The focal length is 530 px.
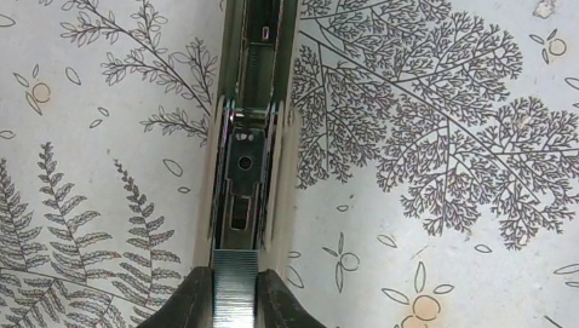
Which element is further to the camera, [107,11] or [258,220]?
[107,11]

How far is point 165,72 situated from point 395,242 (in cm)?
10.3

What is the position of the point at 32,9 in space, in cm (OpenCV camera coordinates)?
(-9.7, -5.8, 19.4)

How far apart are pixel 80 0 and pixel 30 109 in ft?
0.147

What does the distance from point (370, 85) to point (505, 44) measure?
0.047m

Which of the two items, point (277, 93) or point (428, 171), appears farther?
point (428, 171)

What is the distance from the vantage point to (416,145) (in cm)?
18.9

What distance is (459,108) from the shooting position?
0.189m

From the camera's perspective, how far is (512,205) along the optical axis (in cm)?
18.7

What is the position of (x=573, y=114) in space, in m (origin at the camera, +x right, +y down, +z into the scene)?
(0.095, -0.016, 0.188)

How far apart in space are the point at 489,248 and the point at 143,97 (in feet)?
0.442

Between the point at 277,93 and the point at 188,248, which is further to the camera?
the point at 188,248

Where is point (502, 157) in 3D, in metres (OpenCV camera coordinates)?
(0.072, -0.001, 0.188)

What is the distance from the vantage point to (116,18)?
19.3cm

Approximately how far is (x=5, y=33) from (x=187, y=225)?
0.332ft

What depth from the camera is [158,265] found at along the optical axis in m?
0.190

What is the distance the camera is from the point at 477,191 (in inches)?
7.40

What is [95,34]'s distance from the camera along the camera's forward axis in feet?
0.635

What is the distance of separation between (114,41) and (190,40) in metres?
0.029

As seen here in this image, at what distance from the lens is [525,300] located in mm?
186

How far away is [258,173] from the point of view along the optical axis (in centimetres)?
16.0
